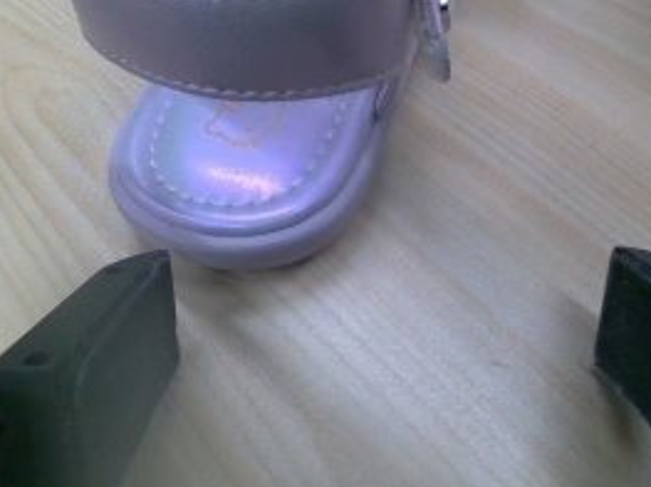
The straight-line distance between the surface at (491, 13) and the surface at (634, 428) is 112 millimeters.
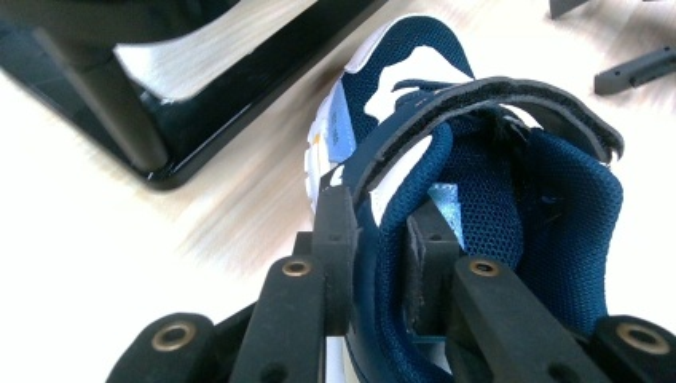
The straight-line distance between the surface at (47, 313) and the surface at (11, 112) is 109 millimeters.
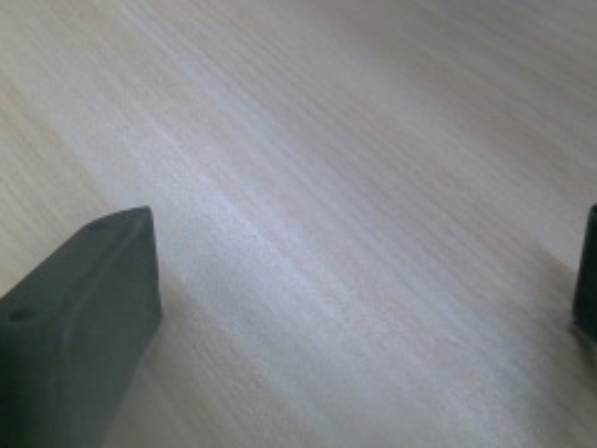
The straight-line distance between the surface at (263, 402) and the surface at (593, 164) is 86 millimeters.
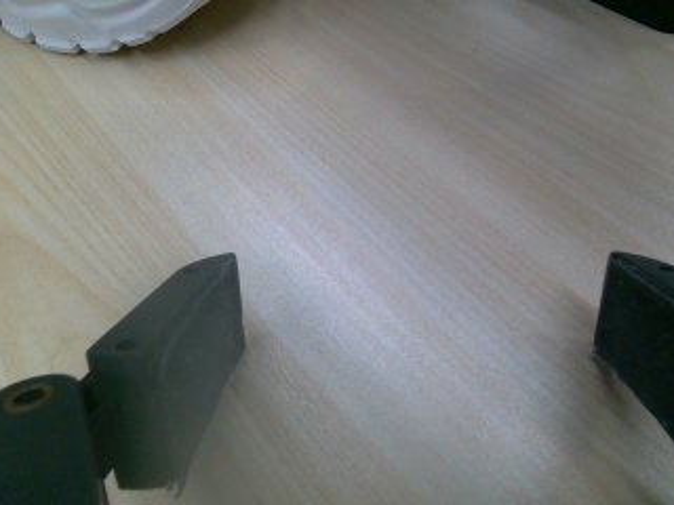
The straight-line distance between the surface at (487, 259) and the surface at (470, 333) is 20 millimeters.
